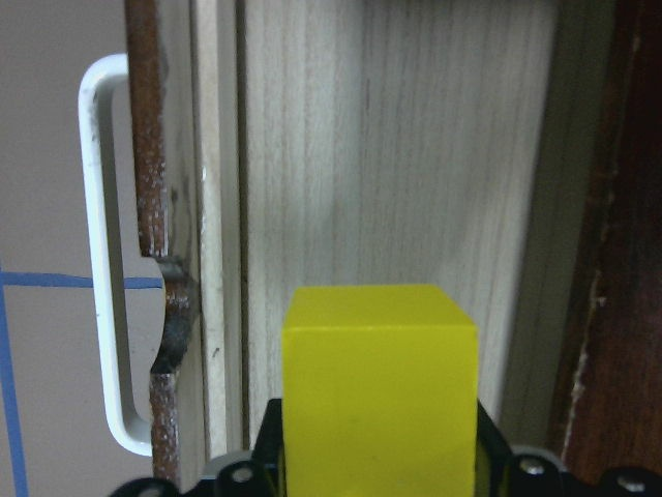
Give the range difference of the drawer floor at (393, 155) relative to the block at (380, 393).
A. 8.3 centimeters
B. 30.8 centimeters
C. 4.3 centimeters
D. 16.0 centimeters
A.
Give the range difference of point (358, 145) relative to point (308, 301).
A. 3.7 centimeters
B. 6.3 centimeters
B.
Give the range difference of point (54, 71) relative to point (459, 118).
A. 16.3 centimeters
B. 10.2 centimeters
B.
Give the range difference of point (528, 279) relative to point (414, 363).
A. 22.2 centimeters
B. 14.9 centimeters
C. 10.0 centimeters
C.
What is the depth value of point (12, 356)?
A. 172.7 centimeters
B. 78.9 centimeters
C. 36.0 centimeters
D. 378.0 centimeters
C.
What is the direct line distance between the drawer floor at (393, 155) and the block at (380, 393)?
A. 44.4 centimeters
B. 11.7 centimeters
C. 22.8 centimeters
B.
